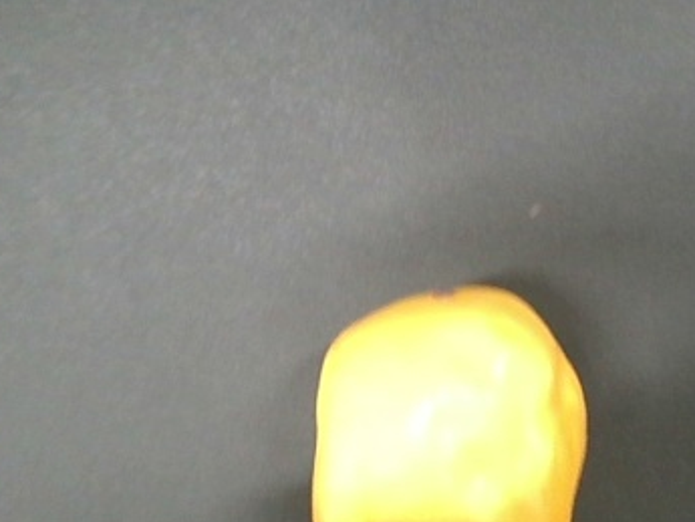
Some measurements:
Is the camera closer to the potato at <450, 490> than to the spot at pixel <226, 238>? yes
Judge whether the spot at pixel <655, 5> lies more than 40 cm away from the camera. no
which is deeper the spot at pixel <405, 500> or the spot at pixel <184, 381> Between the spot at pixel <405, 500> and the spot at pixel <184, 381>, the greater distance from the camera belongs to the spot at pixel <184, 381>.
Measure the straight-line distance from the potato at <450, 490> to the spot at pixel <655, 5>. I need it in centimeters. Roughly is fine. The real-world distance between the potato at <450, 490> and the spot at pixel <655, 5> is approximately 12 cm.
